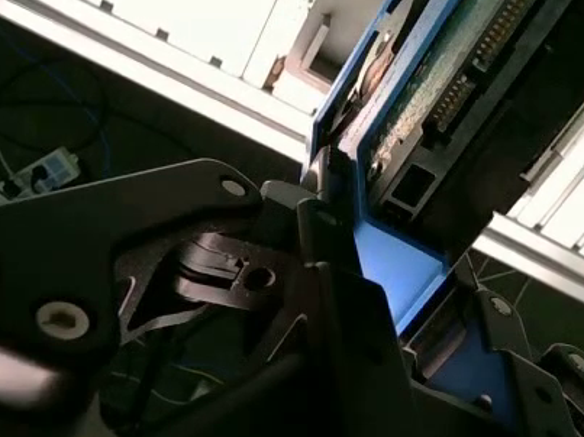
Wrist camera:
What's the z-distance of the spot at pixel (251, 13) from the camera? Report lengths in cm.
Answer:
40
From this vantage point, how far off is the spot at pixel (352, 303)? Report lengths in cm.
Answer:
9
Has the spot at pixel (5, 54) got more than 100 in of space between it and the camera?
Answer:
No.
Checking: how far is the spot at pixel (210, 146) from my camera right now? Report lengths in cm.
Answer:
134
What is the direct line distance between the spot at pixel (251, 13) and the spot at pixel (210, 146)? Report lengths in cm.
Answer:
95
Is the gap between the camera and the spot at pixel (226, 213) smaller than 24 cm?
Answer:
Yes.
